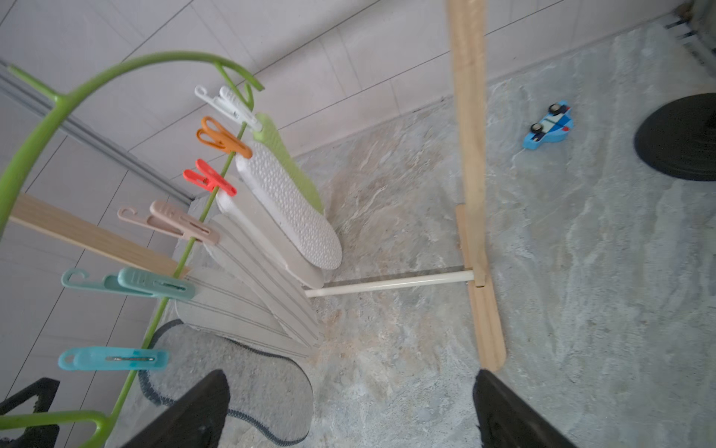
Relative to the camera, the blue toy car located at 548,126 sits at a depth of 15 inches.
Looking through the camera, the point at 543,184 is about 15 inches away.
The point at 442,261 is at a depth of 16 inches.
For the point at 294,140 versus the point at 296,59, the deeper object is the point at 294,140.
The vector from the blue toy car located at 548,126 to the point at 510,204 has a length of 5 inches.
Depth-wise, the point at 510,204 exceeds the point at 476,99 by 10 inches.
